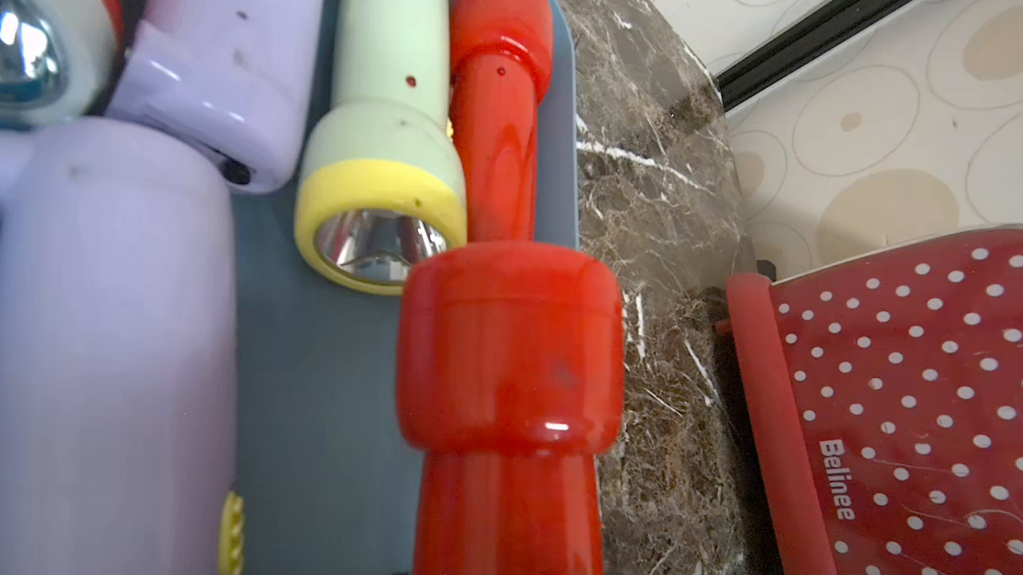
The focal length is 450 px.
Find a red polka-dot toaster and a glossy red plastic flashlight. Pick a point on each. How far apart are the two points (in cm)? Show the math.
Red polka-dot toaster: pixel (948, 363), depth ≈ 24.6 cm
Glossy red plastic flashlight: pixel (510, 357), depth ≈ 7.2 cm
Difference in the image plane ≈ 24.3 cm
Depth difference = 24.6 - 7.2 = 17.4 cm
Straight-line distance = sqrt(difference in the image plane^2 + depth difference^2) = sqrt(24.3^2 + 17.4^2) = 29.9 cm
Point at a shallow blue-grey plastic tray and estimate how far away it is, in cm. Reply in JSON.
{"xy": [327, 458], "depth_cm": 12.9}
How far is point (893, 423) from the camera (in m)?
0.257
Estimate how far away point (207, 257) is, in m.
0.090
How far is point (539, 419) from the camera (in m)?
0.071
